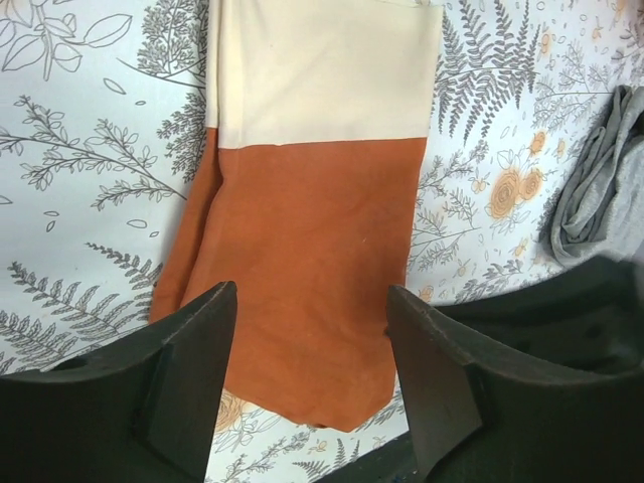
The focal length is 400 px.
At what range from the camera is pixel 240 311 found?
226mm

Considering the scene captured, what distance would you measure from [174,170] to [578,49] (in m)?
0.356

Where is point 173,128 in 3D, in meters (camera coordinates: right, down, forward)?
(-0.063, -0.053, 0.177)

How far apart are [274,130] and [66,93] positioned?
0.088 metres

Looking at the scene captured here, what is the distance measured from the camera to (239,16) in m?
0.177

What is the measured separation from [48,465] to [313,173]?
18.2 centimetres

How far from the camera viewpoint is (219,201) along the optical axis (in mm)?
188

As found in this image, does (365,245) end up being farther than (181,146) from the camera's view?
Yes

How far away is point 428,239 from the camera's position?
30.6 cm

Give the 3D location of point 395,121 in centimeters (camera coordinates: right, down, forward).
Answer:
(5.0, -7.6, 24.2)

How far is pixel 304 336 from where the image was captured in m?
0.261

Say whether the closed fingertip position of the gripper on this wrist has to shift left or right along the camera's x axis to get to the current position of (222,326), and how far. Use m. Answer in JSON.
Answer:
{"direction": "left", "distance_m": 0.029}

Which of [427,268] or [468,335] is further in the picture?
[427,268]

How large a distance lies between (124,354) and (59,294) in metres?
0.119

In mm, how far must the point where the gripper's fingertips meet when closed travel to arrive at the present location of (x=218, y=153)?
79

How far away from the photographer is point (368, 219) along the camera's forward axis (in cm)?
25.3

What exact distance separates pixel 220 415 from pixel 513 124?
0.310 m

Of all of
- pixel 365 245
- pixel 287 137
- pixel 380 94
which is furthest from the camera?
pixel 365 245

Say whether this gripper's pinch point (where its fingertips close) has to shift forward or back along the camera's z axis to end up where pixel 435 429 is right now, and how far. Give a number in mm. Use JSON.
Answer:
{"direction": "back", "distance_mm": 58}

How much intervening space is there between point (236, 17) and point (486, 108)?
20.1 cm

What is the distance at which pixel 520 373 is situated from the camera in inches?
2.67

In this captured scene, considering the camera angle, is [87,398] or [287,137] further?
[287,137]

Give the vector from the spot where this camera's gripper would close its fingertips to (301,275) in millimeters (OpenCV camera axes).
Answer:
(-6, 0, 93)

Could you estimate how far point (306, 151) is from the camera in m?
0.211

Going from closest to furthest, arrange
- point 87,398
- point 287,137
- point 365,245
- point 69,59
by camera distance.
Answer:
1. point 87,398
2. point 69,59
3. point 287,137
4. point 365,245

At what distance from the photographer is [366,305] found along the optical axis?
11.13 inches

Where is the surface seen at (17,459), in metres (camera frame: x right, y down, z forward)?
(-0.036, 0.026, 0.047)
